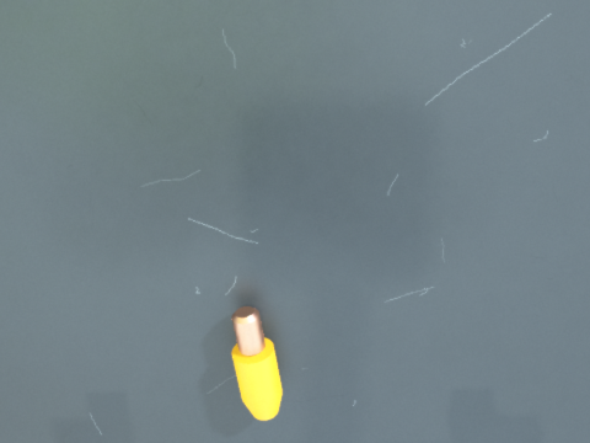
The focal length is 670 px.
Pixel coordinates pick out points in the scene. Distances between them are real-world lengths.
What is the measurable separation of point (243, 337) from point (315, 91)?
74mm

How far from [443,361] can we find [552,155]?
73 millimetres

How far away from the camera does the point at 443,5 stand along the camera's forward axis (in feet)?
0.542

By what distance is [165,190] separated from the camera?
0.600ft

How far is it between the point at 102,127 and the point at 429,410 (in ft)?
0.458

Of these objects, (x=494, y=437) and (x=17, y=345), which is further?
(x=494, y=437)

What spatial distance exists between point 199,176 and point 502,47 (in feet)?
0.278

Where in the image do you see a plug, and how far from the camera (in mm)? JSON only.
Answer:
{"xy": [256, 364], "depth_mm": 196}

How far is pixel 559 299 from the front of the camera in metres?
0.208

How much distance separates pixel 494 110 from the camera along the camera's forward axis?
178 millimetres

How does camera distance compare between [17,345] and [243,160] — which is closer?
[243,160]

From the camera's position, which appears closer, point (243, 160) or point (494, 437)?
point (243, 160)

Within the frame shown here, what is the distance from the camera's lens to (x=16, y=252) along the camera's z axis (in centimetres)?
18.9

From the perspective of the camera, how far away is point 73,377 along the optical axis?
21.1cm

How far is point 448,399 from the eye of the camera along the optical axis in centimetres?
22.4

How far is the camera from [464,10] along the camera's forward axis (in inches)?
6.54

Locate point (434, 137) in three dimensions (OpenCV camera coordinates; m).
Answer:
(0.037, -0.023, 0.181)

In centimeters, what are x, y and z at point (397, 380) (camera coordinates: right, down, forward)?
(3.3, 5.2, 21.9)
